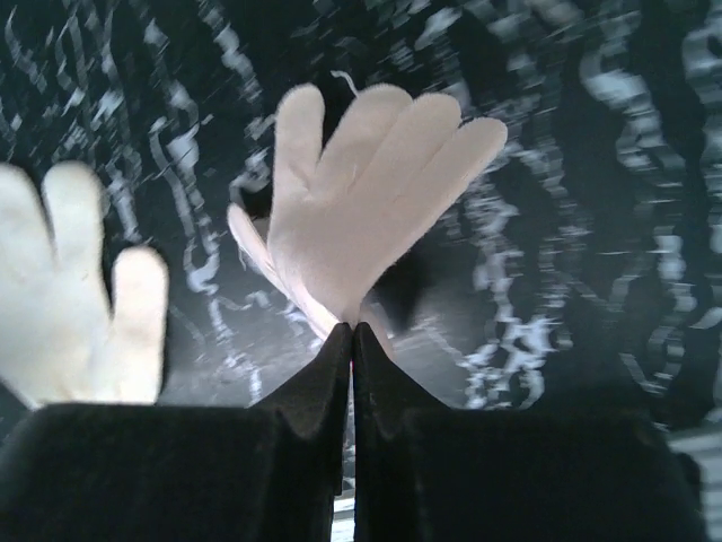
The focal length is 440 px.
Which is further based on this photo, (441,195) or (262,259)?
(262,259)

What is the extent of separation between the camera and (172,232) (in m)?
0.269

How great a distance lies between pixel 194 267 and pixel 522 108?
0.704ft

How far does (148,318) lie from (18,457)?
274 mm

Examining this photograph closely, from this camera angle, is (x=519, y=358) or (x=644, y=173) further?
(x=519, y=358)

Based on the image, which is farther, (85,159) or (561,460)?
(85,159)

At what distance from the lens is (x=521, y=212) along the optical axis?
0.858ft

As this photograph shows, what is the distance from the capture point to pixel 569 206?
26.0 cm

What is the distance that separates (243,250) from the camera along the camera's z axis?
26.9cm

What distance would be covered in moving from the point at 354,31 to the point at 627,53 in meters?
0.148

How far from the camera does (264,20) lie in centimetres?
23.5

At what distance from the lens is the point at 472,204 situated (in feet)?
0.855

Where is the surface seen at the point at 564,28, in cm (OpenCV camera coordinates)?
(10.8, -13.2, 23.3)

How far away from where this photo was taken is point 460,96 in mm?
244

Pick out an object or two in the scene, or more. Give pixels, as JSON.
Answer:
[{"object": "white glove", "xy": [372, 193]}]

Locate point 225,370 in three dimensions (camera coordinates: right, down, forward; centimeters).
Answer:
(-9.1, 6.3, 29.5)

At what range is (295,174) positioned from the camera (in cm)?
23.0

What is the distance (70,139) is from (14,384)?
0.577 ft
